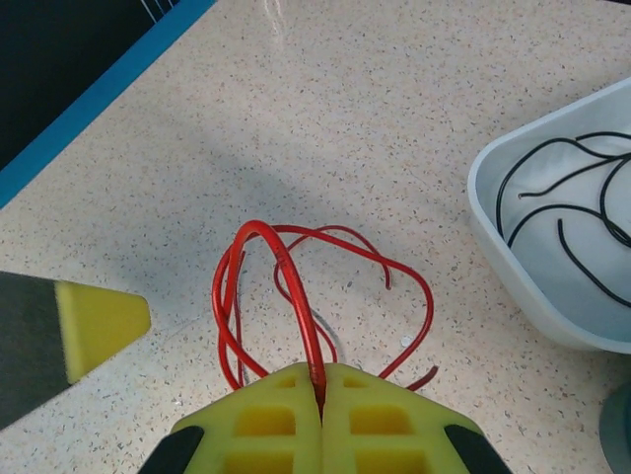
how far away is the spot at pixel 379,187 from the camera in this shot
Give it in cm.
about 35.6 cm
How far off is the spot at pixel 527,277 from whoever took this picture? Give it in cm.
about 23.2 cm
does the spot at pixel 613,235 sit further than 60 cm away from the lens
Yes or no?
no
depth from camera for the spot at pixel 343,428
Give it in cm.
about 6.3 cm
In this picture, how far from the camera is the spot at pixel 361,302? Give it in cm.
about 31.4 cm
